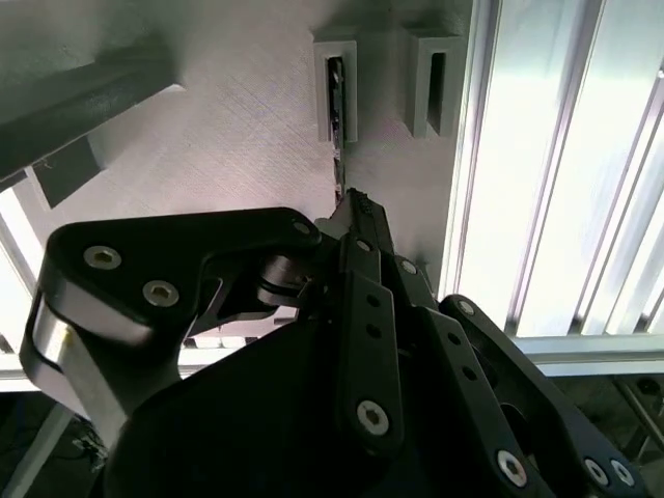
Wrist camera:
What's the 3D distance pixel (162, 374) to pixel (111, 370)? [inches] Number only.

0.3

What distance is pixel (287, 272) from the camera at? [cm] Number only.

11.2

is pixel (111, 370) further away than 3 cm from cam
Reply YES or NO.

YES

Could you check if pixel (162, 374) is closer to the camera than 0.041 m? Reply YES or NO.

NO

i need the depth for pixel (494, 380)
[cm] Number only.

10.5

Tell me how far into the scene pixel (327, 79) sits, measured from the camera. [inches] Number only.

5.7

